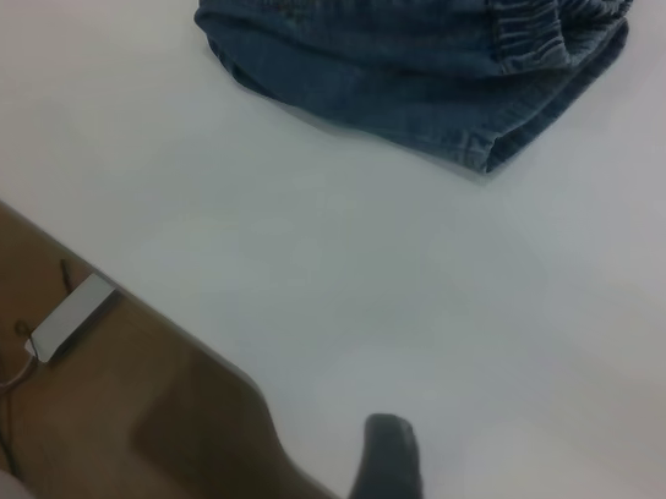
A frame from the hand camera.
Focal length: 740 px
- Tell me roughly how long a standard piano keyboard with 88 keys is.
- A standard 88-key piano keyboard is about 1.2 metres long.
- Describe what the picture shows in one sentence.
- A piece of dark blue denim clothing lies on a white surface, with a brown floor, a pale rectangular object and cables visible below and a blurry dark shape at the bottom edge.
- Depth estimate for the spot at pixel x=484, y=264, please. Answer in a sentence.
- The camera sees the spot at pixel x=484, y=264 at a depth of 0.473 metres.
- At what distance from the camera does the white box seen at x=72, y=318 appear? Answer in a sentence.
- The white box seen at x=72, y=318 appears at a camera distance of 1.403 metres.
- What's the z-distance of the pants seen at x=415, y=53 from the camera? Answer in a sentence.
- The camera sees the pants seen at x=415, y=53 at a depth of 0.516 metres.
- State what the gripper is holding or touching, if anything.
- nothing
- Report the depth value at the spot at pixel x=337, y=198. Answer in a sentence.
- From the viewpoint of this photo, the spot at pixel x=337, y=198 is 0.505 metres away.
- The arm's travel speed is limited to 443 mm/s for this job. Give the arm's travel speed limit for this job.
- 443 mm/s
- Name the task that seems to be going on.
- handling or folding clothing
